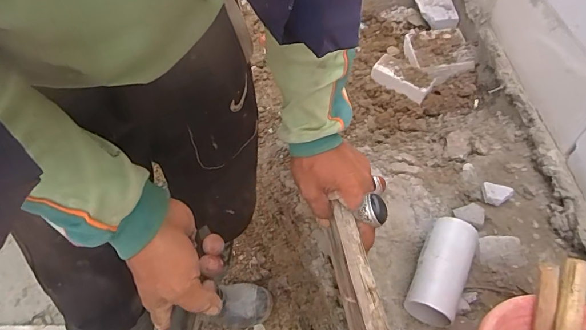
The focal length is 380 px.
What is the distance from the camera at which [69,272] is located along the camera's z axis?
508 millimetres

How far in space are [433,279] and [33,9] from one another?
70.2 cm

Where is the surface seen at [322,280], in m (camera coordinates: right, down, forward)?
(0.063, 0.243, 0.806)

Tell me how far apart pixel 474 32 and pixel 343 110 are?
1.122 m

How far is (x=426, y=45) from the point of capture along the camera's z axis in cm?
135.9

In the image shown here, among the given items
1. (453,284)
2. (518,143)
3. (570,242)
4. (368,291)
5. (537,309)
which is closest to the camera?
(368,291)

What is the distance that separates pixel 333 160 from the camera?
1.455 ft

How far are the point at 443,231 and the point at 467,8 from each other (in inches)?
38.86

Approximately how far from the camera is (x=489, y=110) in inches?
47.69

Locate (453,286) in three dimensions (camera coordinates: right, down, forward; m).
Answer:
(0.291, 0.221, 0.696)

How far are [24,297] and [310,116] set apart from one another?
1.011m

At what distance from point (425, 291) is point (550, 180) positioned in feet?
1.488

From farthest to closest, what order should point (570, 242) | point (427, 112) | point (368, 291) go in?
1. point (427, 112)
2. point (570, 242)
3. point (368, 291)

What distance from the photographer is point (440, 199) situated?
0.901 m

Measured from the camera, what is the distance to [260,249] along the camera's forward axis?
1041 millimetres

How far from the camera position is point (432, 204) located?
0.886 meters

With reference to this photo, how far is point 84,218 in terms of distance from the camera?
29.9cm

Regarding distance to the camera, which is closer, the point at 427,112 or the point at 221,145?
the point at 221,145

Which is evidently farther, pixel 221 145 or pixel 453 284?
pixel 453 284

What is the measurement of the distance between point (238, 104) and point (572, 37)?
82.0 centimetres

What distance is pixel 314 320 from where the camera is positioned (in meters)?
0.846

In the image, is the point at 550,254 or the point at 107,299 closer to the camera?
the point at 107,299

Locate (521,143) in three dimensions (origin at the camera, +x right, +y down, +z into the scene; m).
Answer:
(0.598, -0.056, 1.007)
